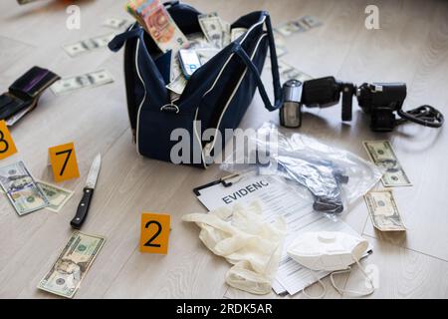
Query: Give the depth of pixel (5, 150) relative to the camera. Round it. Use a full sentence.
Result: Pixel (5, 150) lies at roughly 173 centimeters from the camera.
Query: How far is the knife at (87, 193) from me, looking through this camera? Round it. Use a full sentence.
Result: Measured from the camera, the knife at (87, 193) is 164 centimeters away.
Query: Looking at this photo, would you say pixel (22, 46) is nearer to the camera than the white face mask at (330, 253)? (yes/no)
Result: No.
Query: Compared with the black camera at (367, 101), is the dollar bill at (72, 264) closer to the camera? (yes/no)
Result: Yes.
Query: So which is further, pixel (308, 43) or the pair of latex gloves at (244, 244)? Use a full sentence.
Result: Of the pair pixel (308, 43) and the pair of latex gloves at (244, 244), the one farther out is pixel (308, 43).
